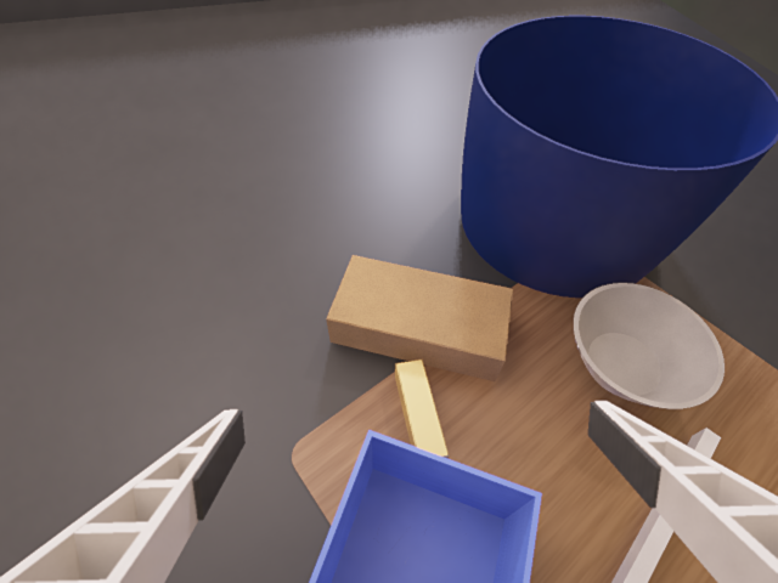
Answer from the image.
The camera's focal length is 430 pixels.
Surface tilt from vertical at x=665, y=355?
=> 33°.
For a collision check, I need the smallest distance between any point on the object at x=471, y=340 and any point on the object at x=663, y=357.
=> 1.5 in.
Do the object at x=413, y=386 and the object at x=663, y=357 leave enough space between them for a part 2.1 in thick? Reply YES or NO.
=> YES.
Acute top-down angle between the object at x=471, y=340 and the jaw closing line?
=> 16°.
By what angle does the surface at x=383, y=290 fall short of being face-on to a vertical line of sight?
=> 0°.
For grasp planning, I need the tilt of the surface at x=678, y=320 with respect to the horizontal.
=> 62°.
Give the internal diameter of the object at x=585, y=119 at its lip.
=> 7.1 in.
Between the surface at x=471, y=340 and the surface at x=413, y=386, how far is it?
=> 1.8 in.
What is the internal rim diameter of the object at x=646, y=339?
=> 3.2 in.
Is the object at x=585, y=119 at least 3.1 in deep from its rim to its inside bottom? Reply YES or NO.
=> YES.
